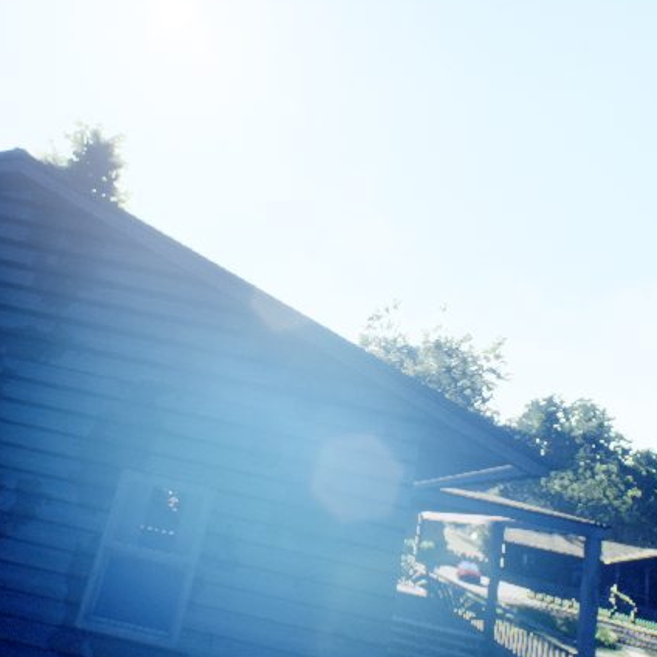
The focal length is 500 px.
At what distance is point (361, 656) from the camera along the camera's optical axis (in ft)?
15.4

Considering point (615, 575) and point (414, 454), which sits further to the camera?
point (615, 575)

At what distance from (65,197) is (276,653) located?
5419 millimetres

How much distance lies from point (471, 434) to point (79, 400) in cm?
428

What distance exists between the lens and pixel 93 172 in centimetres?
3535

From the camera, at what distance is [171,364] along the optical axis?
222 inches

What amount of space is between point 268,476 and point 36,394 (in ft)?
9.10

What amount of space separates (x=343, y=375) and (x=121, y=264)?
9.83 ft

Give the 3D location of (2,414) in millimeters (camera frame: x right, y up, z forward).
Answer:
(-3611, -972, 5334)

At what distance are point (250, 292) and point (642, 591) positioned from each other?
6121cm

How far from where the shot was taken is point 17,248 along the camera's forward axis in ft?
19.8

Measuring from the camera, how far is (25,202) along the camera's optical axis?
20.5 ft

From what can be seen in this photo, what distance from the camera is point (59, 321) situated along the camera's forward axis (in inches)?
226

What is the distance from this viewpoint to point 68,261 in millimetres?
6006

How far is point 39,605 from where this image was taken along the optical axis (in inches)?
185

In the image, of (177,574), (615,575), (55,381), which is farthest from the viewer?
(615,575)

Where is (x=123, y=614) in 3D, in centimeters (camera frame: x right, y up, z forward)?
(-377, -527, 855)

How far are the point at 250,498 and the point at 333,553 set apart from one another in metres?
1.06

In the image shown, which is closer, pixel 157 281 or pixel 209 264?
pixel 209 264

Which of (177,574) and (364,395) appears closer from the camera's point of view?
(364,395)

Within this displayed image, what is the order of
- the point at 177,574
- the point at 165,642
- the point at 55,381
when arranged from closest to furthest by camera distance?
the point at 165,642
the point at 55,381
the point at 177,574

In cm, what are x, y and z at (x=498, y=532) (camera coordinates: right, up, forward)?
(513, -621, 1456)

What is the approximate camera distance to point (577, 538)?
183 feet
